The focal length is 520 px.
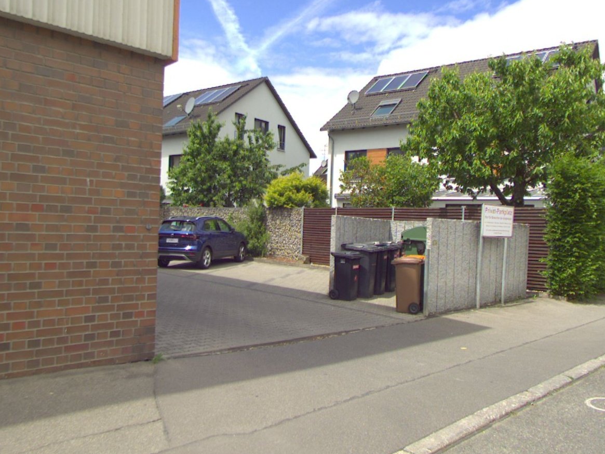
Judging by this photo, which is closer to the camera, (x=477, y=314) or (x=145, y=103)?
(x=145, y=103)

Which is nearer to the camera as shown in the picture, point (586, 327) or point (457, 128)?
point (586, 327)

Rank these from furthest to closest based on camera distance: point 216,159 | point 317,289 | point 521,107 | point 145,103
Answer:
point 216,159 > point 521,107 > point 317,289 > point 145,103

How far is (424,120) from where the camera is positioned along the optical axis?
15015mm

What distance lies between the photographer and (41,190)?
4.38 m

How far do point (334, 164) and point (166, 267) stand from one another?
16.2m

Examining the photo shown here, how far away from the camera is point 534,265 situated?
12342mm

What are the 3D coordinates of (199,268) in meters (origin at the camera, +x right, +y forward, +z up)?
(-3.09, 15.22, -1.19)

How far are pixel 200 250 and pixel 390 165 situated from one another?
942 centimetres

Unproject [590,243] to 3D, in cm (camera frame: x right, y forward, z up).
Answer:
(598, 1132, -33)

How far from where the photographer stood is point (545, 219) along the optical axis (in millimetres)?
12176

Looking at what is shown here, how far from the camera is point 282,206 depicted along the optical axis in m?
18.3

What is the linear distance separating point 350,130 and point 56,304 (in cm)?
2584

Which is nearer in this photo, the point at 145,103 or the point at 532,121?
the point at 145,103

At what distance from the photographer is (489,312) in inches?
366

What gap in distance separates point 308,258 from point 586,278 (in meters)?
8.12

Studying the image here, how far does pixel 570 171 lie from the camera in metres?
11.2

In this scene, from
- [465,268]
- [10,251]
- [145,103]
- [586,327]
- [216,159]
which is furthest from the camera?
[216,159]

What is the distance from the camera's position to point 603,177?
1111 centimetres

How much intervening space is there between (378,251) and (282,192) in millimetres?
8348

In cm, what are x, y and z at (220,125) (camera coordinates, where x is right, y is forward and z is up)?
(-413, 2576, 492)

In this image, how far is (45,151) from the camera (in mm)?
4391

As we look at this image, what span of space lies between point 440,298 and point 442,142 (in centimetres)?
559
